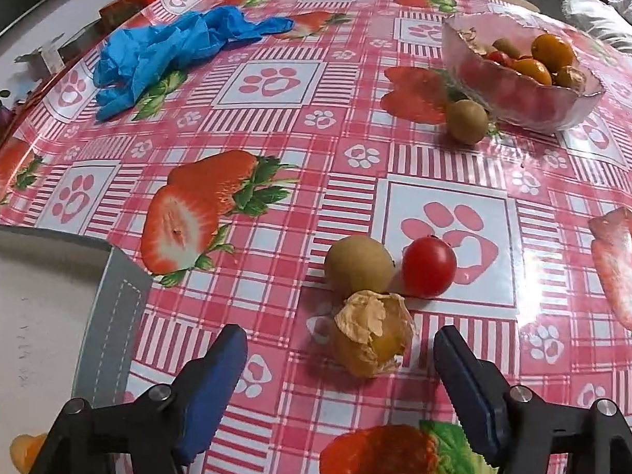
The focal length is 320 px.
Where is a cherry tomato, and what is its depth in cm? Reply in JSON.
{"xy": [429, 265], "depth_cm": 12.0}
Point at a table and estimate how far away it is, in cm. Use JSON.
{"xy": [439, 161], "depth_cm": 16.9}
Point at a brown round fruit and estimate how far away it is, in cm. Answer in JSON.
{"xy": [359, 264], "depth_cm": 11.8}
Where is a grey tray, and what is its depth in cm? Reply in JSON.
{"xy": [123, 306], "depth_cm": 11.6}
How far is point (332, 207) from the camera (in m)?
0.156
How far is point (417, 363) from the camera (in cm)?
11.8
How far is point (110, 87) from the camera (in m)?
0.246
